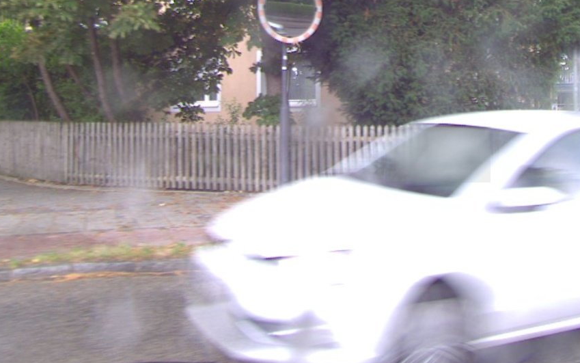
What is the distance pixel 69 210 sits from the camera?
8.44 metres

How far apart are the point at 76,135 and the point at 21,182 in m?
1.33

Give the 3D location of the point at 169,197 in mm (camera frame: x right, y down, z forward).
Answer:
(-1653, 194, 9387)

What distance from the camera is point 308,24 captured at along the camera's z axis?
9641 mm

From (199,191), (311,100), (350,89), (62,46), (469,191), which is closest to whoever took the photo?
(469,191)

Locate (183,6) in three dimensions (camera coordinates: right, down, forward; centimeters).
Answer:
(-193, -304, 1199)

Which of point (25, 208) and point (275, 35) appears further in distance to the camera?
point (275, 35)

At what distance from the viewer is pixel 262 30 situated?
9.45m

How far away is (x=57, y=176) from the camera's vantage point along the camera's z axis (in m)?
11.3

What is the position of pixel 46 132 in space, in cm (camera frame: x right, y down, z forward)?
(-405, -79, 1139)

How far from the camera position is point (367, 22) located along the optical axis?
32.2 feet

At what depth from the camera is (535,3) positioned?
378 inches

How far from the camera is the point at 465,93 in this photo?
34.8 feet

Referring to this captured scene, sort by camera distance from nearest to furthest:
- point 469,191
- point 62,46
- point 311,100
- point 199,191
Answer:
point 469,191 < point 62,46 < point 199,191 < point 311,100

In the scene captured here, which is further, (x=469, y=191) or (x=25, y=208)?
(x=25, y=208)

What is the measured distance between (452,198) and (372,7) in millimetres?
6261

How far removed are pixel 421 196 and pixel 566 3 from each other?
7.34 metres

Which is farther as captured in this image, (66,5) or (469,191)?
(66,5)

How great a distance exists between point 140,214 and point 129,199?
1231 millimetres

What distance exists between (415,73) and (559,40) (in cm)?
250

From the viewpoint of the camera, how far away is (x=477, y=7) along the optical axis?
9820mm

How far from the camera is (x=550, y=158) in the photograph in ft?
13.0

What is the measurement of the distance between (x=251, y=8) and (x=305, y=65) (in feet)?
8.48
